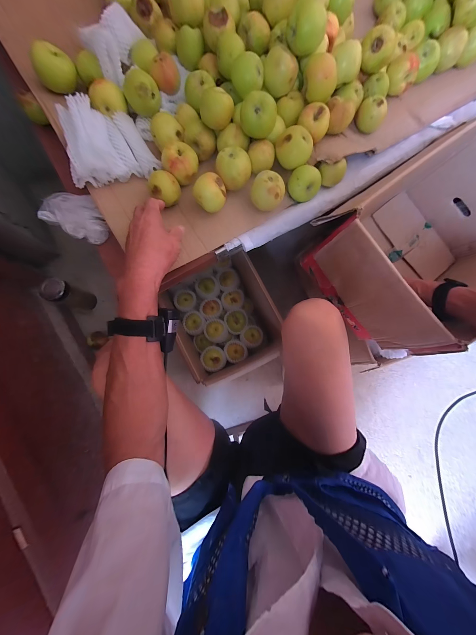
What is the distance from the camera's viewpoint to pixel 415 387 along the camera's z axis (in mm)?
817

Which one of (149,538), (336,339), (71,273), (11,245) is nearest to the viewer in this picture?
(149,538)

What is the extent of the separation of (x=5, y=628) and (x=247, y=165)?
817 millimetres

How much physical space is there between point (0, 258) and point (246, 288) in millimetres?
742

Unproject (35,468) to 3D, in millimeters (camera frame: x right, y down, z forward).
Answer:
(-391, 291, 427)

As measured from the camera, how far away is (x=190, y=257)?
0.431m

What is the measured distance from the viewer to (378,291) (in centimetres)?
38.2

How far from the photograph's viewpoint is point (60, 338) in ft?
2.432

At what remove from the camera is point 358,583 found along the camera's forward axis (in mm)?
156

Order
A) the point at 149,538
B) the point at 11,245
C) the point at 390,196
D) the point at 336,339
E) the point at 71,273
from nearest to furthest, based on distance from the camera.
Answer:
the point at 149,538 < the point at 336,339 < the point at 390,196 < the point at 11,245 < the point at 71,273

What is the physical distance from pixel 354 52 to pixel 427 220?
442 mm

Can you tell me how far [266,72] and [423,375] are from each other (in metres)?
1.020

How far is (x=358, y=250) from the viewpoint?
36.7 centimetres

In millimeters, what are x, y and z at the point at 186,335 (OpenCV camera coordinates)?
(-169, 58, 723)

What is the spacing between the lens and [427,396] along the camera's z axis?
0.814 metres

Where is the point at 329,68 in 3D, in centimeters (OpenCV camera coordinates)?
(16.0, -43.6, 38.7)

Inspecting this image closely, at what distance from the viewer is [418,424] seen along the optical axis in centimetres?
79.6

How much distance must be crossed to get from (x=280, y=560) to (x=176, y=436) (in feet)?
0.712

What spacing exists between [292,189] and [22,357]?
0.761 meters

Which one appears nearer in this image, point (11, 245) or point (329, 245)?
point (329, 245)

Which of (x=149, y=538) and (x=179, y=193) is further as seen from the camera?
(x=179, y=193)

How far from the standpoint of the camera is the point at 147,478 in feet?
0.881

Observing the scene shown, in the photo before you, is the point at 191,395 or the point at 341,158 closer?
the point at 341,158
